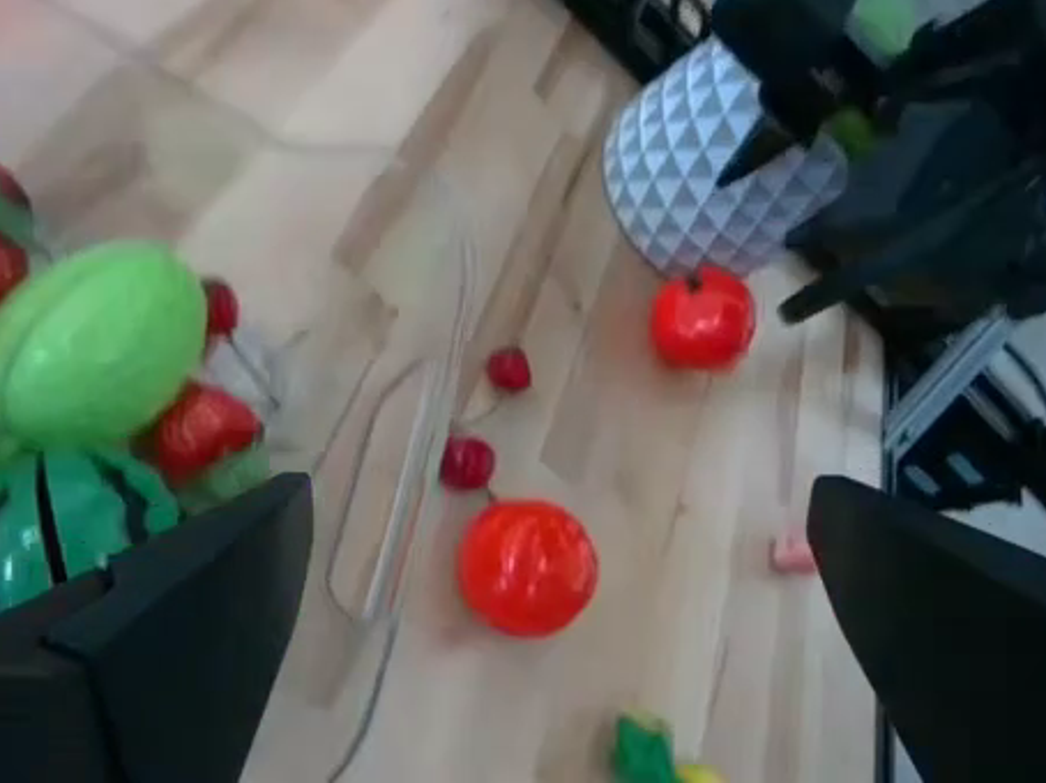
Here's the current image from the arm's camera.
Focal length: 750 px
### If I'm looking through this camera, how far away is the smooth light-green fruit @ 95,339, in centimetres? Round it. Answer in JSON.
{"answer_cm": 20}

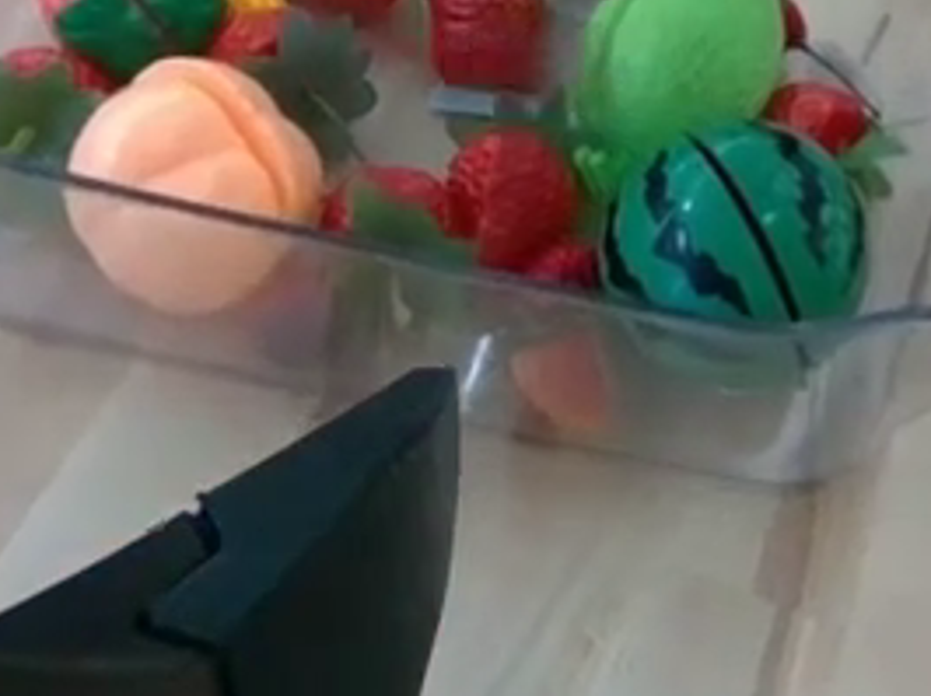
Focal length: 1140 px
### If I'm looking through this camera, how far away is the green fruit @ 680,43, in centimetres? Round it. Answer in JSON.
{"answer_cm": 28}

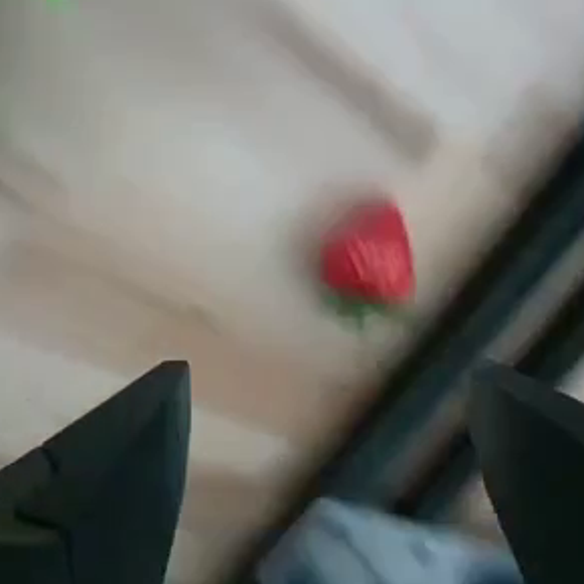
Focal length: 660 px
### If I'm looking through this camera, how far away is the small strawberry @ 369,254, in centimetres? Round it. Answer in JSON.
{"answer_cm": 21}

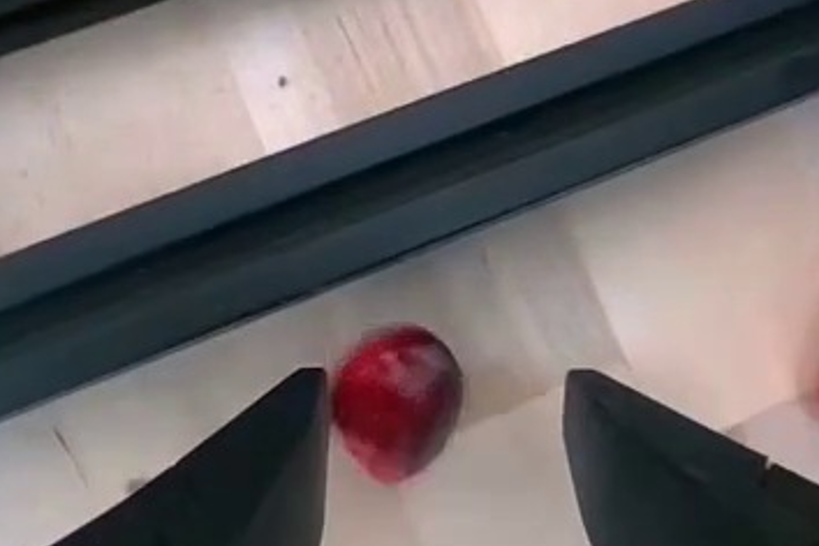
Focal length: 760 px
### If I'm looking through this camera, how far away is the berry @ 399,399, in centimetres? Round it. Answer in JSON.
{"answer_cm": 11}

